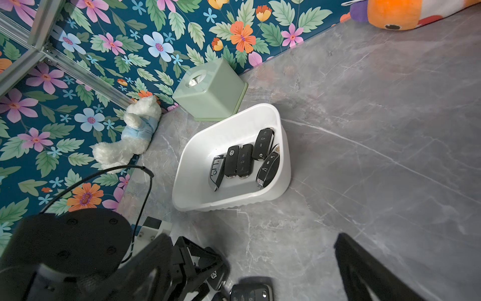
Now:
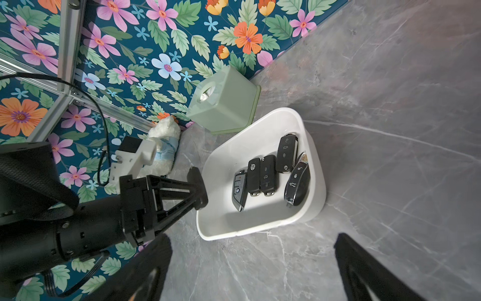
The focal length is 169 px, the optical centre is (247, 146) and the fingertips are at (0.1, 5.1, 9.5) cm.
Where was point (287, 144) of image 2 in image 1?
[265, 136]
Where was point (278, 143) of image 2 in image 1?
[257, 134]
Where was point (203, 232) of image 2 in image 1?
[177, 204]
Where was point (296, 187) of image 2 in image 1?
[267, 171]
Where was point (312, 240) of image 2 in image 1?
[274, 215]
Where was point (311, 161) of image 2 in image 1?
[282, 152]
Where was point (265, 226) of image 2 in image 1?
[236, 202]
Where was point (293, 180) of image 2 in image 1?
[266, 166]
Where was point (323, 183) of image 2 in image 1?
[289, 170]
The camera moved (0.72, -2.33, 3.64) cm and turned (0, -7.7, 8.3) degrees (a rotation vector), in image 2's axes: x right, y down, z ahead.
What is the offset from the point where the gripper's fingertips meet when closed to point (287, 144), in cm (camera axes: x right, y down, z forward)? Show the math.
Match in image 1: (265, 136)
Lens distortion: small
With the camera's turn undone = (265, 136) rotated by (0, 7.7, -8.3) degrees = (287, 132)
Disparity in y = 132 - 144 = -12 px
Pixels from centre = 132 - 146 = -14 px
Depth = (focal length × move down - pixels from centre × move ahead) / disparity = (169 × (-2.33) - (-14) × 3.64) / (-12) = (-393.77 - (-50.96)) / (-12) = -342.81 / (-12) = 28.6 cm
Right of the camera = (x - centre x) × depth / focal length = (287 - 247) × 28.6 / 169 = 6.8 cm
Down from the camera = (y - centre y) × depth / focal length = (144 - 146) × 28.6 / 169 = -0.3 cm
From the fingertips = (right, down, depth) - fingertips = (6.8, -0.3, 28.6) - (0.1, 5.1, 9.5) = (6.7, -5.4, 19.1) cm
Between the fingers? no
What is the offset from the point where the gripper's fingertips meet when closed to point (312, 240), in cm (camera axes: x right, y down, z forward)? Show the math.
Match in image 1: (274, 215)
Lens distortion: small
With the camera's turn undone = (274, 215) rotated by (0, 7.7, -8.3) degrees = (308, 211)
Disparity in y = 211 - 240 = -29 px
Pixels from centre = 211 - 146 = 65 px
Depth = (focal length × move down - pixels from centre × move ahead) / disparity = (169 × (-2.33) - 65 × 3.64) / (-29) = (-393.77 - 236.6) / (-29) = -630.37 / (-29) = 21.7 cm
Right of the camera ≈ 8.4 cm
Down from the camera ≈ 11.1 cm
From the fingertips = (right, down, depth) - fingertips = (8.4, 11.1, 21.7) - (0.1, 5.1, 9.5) = (8.3, 6.0, 12.2) cm
Between the fingers? no
